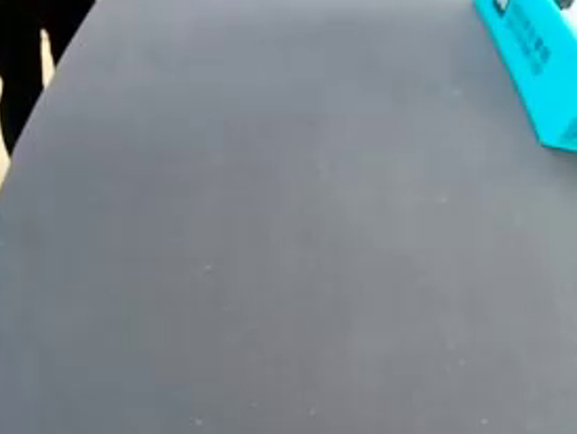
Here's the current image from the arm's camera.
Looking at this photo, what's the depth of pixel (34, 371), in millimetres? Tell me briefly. Pixel (34, 371) has a depth from the camera of 329 millimetres.
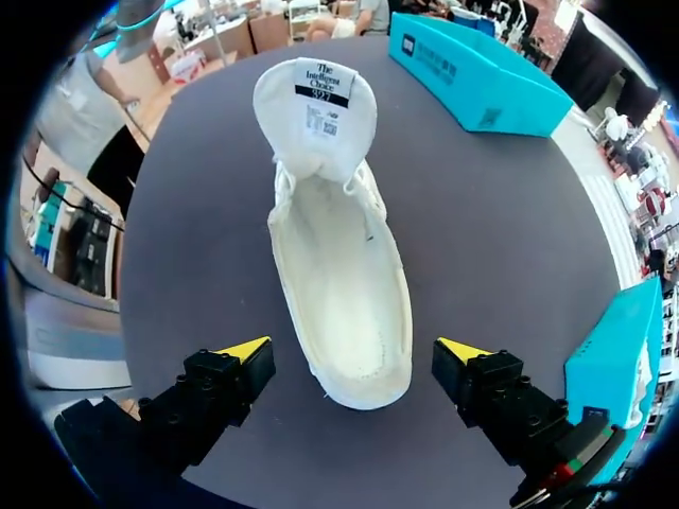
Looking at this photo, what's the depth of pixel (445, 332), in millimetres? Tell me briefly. Pixel (445, 332) has a depth from the camera of 212 millimetres.
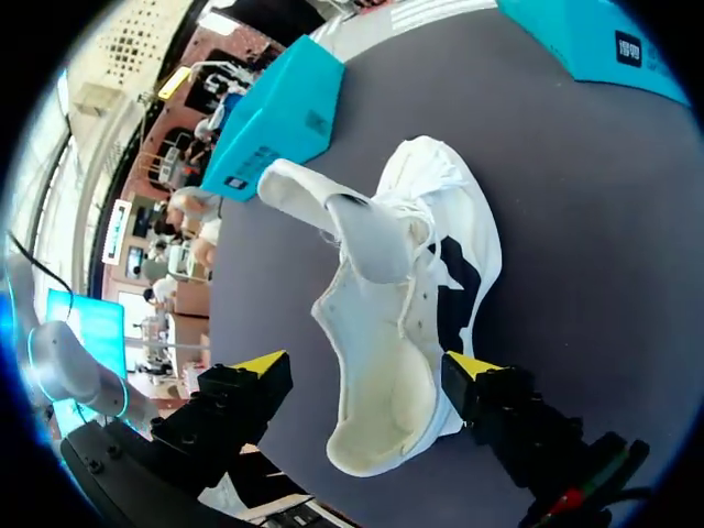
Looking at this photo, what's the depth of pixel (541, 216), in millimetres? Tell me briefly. Pixel (541, 216) has a depth from the camera of 160 millimetres.
